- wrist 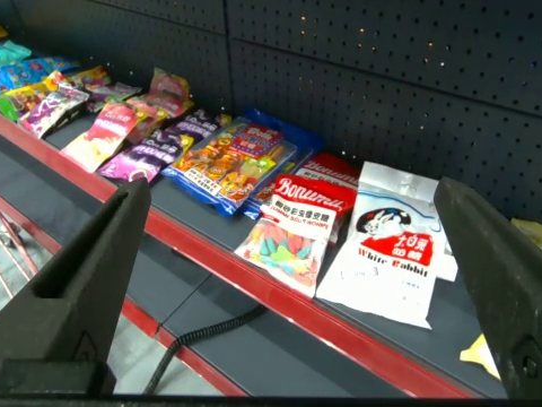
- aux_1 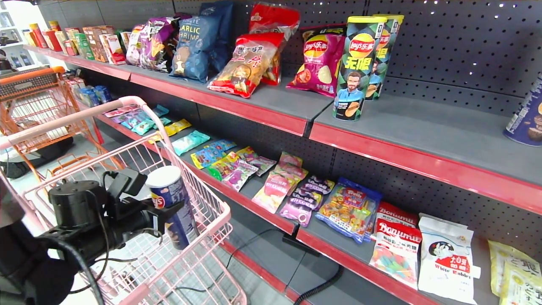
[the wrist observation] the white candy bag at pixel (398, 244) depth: 0.484 metres
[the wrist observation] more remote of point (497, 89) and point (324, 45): Point (324, 45)
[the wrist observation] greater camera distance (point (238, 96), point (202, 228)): Point (238, 96)
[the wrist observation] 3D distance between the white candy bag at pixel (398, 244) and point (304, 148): 0.254 metres
